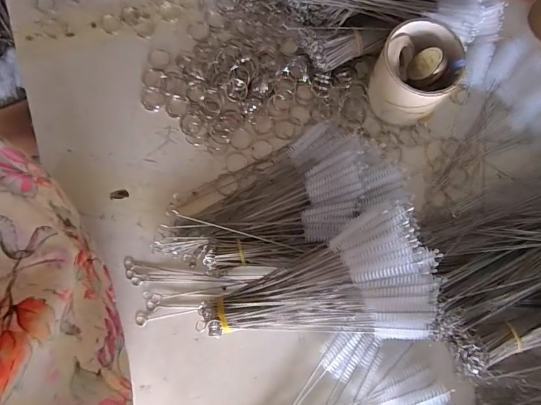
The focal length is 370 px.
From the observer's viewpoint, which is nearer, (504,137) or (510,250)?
(510,250)

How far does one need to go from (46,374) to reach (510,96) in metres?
0.47

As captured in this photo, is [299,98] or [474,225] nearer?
[474,225]

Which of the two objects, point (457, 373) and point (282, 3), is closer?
point (457, 373)

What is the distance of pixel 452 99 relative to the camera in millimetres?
426

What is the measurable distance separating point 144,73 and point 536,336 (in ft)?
1.57

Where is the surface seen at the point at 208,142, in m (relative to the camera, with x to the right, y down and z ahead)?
(-0.066, -0.066, 0.412)

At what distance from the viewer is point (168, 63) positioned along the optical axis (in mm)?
430

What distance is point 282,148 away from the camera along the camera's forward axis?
0.41 m

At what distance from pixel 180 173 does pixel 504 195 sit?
0.35m

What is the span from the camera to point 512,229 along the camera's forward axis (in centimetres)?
35.4

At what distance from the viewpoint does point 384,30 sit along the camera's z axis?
384 millimetres

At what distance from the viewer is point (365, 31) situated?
0.39m

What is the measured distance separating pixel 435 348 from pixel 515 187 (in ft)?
0.63

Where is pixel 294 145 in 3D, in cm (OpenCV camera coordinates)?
(2.7, -6.2, 40.0)

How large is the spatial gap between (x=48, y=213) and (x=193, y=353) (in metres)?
0.19

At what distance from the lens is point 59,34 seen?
43.9cm

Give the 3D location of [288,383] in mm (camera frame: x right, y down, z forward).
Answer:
(19, 178, 368)

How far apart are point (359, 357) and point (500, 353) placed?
13.0 centimetres

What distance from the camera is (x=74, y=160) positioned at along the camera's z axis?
41.1 cm

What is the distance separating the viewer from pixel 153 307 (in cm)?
38.1
